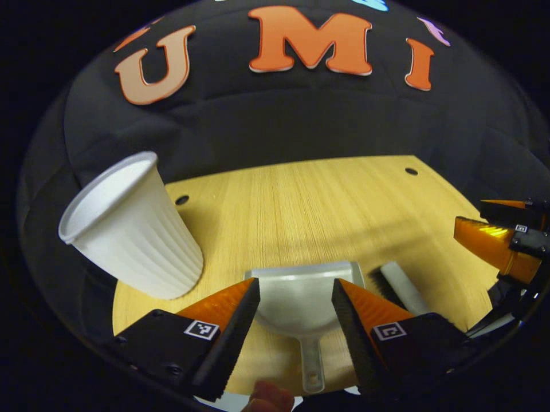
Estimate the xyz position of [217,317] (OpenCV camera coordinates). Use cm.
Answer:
(-3.5, 7.2, 8.3)

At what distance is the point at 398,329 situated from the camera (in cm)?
5.4

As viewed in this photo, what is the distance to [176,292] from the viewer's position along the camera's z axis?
0.22 meters

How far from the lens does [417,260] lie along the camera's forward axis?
23.0 centimetres

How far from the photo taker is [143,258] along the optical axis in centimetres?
16.2

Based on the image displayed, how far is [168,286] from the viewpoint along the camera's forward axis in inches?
8.07

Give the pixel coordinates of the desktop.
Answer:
(316, 206)

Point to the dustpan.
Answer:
(302,291)

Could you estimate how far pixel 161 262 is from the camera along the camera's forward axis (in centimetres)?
18.7

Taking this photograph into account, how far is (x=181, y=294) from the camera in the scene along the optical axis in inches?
9.03

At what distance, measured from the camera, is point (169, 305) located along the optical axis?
22.2cm

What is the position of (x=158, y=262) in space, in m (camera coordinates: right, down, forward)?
(-0.145, 0.078, 0.183)
